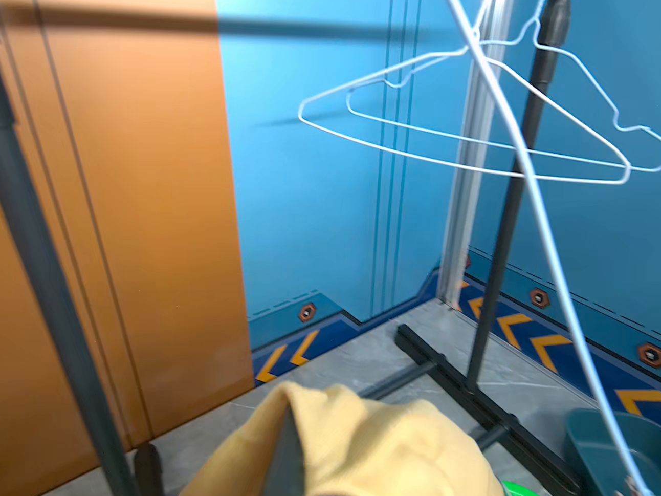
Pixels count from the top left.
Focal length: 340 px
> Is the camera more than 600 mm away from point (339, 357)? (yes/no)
yes
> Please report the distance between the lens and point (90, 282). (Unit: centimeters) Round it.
47 cm
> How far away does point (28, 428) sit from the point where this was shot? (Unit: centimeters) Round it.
50 cm
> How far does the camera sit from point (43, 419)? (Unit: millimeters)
506 mm
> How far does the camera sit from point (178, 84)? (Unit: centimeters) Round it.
44 cm
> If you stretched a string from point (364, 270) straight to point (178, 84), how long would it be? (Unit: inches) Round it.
21 in
